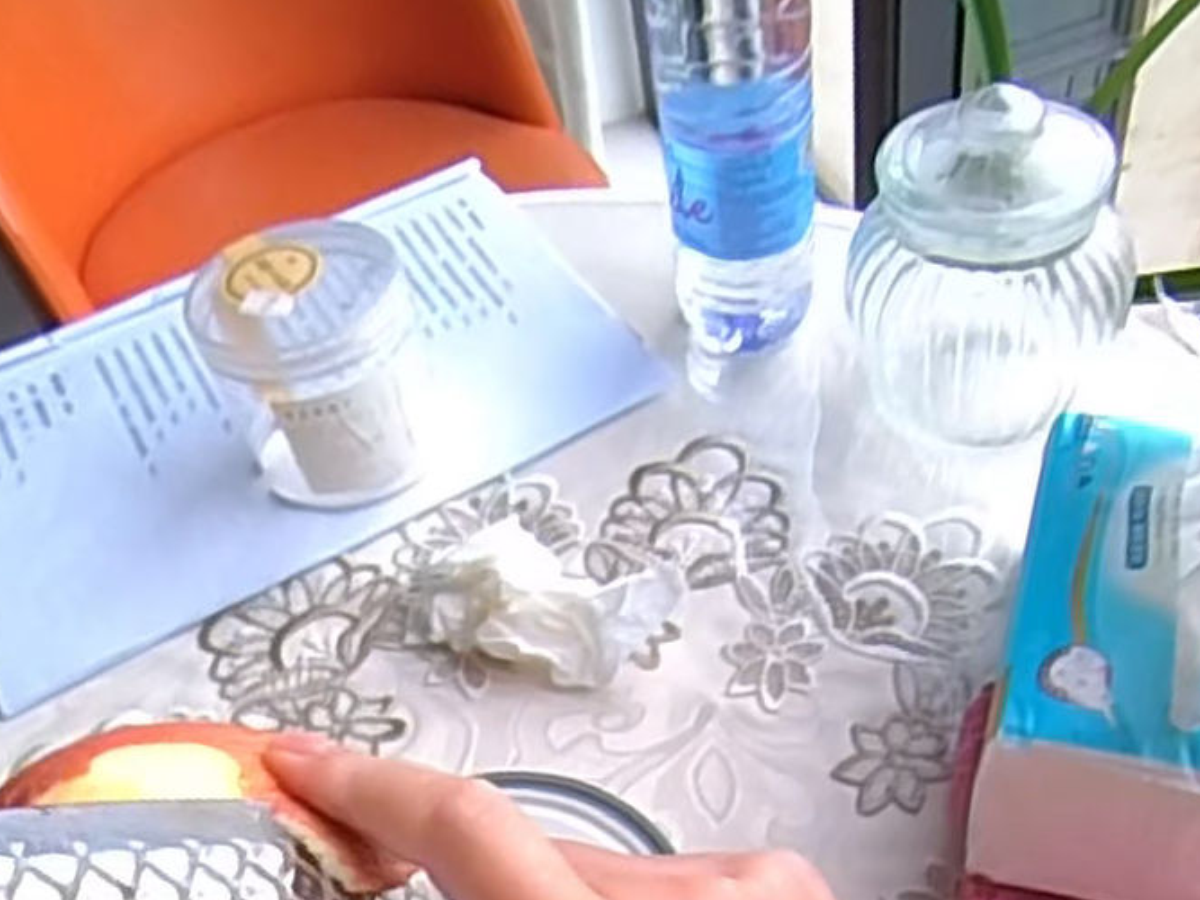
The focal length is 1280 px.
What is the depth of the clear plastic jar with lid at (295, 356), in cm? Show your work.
Endpoints: (327, 218), (327, 506)
Real span ≈ 11.5 cm
Span in pixels = 506 - 218 = 288 px
Depth = focal length · real span / span in pixels = 1280 · 11.5 / 288 = 51.1 cm
